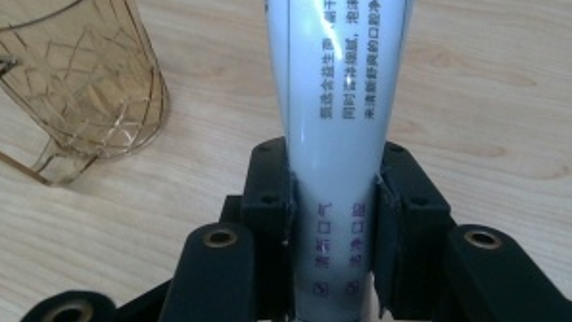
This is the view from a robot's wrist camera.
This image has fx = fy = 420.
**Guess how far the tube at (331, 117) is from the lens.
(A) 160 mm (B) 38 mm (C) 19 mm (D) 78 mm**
D

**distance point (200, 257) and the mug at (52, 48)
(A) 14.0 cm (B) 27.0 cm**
A

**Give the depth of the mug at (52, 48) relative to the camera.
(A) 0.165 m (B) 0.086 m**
A

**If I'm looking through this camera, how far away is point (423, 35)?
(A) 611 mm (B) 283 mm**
B

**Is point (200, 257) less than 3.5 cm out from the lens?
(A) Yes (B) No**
B

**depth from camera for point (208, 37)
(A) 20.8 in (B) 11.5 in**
B

